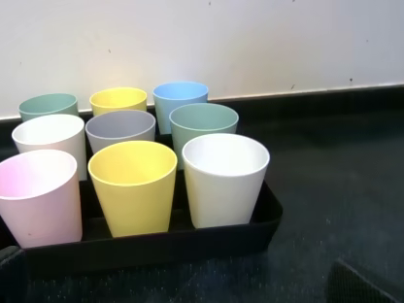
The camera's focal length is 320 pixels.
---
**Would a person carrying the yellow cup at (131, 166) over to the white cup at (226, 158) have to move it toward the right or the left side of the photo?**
Right

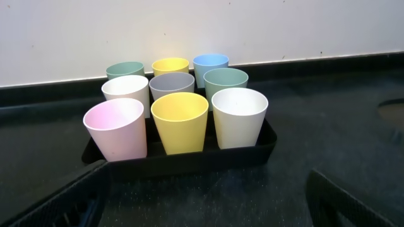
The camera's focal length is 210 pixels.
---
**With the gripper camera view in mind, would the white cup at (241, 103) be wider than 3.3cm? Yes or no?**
Yes

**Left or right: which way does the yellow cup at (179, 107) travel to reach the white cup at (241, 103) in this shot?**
Right

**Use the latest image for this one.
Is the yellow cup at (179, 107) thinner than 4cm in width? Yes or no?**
No

